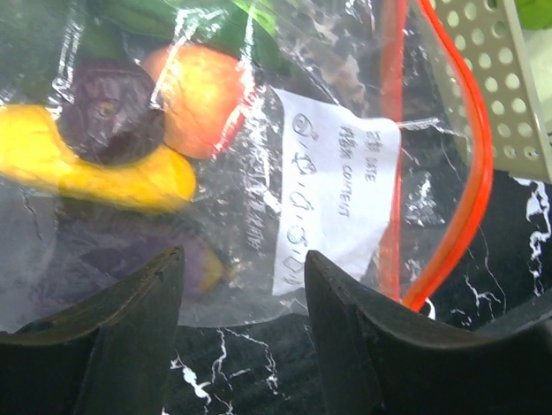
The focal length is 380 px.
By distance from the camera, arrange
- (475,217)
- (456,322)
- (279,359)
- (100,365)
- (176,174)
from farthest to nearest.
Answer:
1. (456,322)
2. (279,359)
3. (176,174)
4. (475,217)
5. (100,365)

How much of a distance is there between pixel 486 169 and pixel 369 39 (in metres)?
0.150

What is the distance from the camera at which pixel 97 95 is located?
0.179 m

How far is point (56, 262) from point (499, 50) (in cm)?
26.2

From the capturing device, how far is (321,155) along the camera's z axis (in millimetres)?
188

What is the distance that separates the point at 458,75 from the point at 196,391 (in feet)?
0.866

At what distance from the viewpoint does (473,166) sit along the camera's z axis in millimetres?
165

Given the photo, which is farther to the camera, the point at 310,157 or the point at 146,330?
the point at 310,157

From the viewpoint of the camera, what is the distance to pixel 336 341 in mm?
94

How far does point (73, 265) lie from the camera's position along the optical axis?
18.2cm

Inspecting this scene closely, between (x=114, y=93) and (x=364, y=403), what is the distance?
0.173m

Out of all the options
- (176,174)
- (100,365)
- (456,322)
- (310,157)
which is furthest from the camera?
(456,322)

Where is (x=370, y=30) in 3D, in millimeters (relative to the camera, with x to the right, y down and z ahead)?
(65, -123, 271)

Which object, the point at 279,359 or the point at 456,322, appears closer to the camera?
the point at 279,359

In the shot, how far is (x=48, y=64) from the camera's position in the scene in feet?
0.733

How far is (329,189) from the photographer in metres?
0.194

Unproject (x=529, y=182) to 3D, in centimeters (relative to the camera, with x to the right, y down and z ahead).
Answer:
(20.6, -2.0, 32.4)

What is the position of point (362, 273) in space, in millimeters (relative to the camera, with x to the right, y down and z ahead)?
(46, 36, 210)

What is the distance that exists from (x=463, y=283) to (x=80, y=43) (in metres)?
0.332

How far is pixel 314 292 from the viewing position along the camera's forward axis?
122mm

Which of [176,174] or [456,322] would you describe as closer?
[176,174]

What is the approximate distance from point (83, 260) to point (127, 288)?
0.338 feet

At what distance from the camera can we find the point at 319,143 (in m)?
0.186
